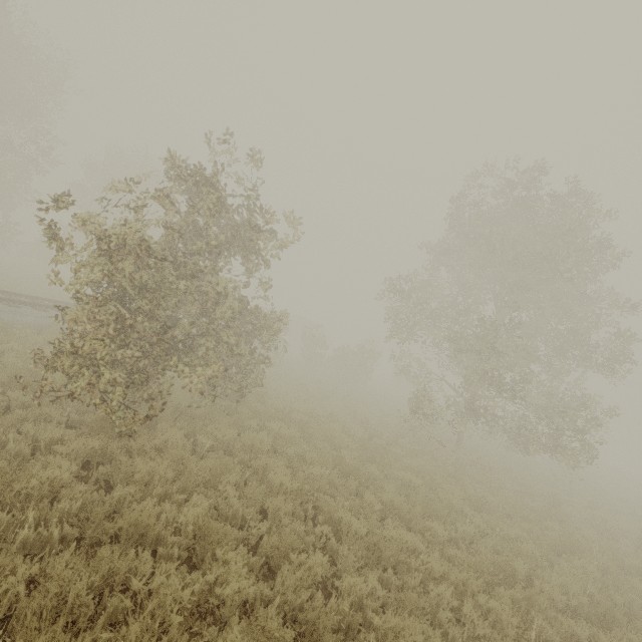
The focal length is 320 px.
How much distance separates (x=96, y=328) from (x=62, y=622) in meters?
4.34

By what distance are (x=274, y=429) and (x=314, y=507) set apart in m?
2.94

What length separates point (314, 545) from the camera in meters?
5.81

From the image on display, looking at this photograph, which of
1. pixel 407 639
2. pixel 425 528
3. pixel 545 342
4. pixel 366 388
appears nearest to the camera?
pixel 407 639

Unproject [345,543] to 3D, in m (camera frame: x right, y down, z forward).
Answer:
(0.46, 4.12, 5.95)

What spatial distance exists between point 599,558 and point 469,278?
47.1 ft

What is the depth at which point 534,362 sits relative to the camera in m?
14.3

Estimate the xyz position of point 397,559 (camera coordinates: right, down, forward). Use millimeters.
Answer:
(1441, 4473, 6027)

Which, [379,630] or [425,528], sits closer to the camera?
[379,630]

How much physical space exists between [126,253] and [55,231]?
1120mm

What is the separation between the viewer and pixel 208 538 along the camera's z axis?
441 cm

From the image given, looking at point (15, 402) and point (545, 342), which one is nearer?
point (15, 402)

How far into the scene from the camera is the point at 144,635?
9.78ft

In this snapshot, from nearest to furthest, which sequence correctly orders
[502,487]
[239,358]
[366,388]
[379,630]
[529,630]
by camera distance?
[379,630] → [529,630] → [239,358] → [502,487] → [366,388]

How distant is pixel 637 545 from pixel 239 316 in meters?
16.0

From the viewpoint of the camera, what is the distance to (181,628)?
11.0 feet

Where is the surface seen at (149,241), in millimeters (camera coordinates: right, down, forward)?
(-3478, -1622, 6527)

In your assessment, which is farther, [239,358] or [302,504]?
[239,358]

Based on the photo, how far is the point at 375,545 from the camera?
20.9 ft

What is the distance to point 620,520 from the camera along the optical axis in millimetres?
13836

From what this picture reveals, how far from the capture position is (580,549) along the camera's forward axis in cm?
879

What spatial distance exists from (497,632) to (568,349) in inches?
532
